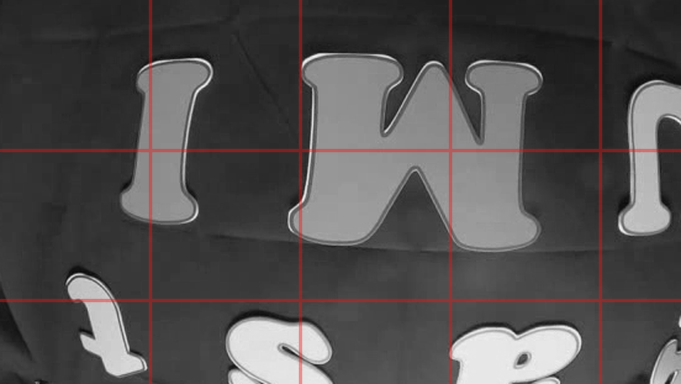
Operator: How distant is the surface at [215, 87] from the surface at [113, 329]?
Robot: approximately 23.3 inches
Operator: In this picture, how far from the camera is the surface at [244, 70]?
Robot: approximately 22.2 inches
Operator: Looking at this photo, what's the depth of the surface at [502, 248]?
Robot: approximately 21.1 inches
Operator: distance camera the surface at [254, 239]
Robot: approximately 23.2 inches
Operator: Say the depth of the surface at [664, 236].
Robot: approximately 20.0 inches
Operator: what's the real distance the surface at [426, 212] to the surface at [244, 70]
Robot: approximately 14.2 inches
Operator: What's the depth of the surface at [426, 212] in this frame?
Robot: approximately 21.4 inches
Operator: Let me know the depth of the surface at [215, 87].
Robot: approximately 22.6 inches
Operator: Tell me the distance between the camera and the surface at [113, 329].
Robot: approximately 26.5 inches
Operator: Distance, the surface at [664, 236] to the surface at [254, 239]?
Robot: approximately 26.8 inches
